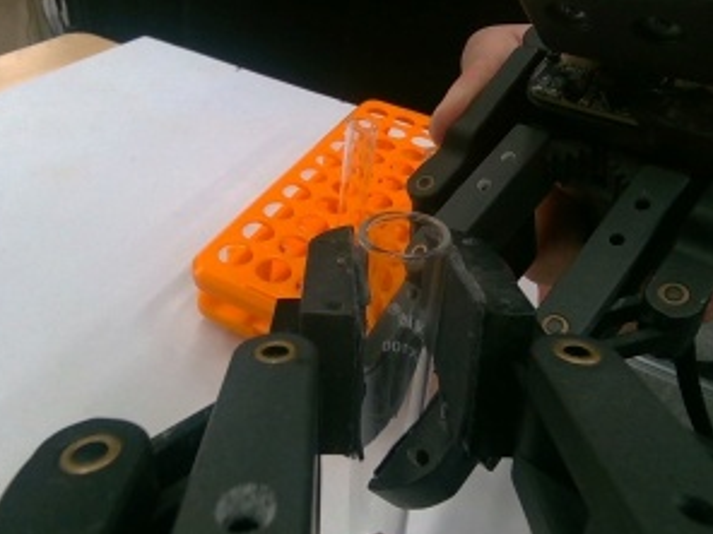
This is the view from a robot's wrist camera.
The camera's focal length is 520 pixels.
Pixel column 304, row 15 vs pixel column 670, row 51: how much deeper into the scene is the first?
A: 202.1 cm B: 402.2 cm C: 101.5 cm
C: 101.5 cm

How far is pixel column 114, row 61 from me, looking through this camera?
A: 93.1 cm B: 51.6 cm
B: 51.6 cm

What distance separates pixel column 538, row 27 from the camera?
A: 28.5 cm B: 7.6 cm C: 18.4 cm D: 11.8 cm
D: 11.8 cm

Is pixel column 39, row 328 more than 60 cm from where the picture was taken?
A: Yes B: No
B: No

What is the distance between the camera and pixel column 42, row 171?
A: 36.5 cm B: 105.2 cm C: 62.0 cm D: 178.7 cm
A: 36.5 cm

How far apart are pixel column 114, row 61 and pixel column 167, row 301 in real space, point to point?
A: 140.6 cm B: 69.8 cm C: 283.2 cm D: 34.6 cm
D: 34.6 cm

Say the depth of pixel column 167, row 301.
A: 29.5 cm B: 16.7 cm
A: 29.5 cm

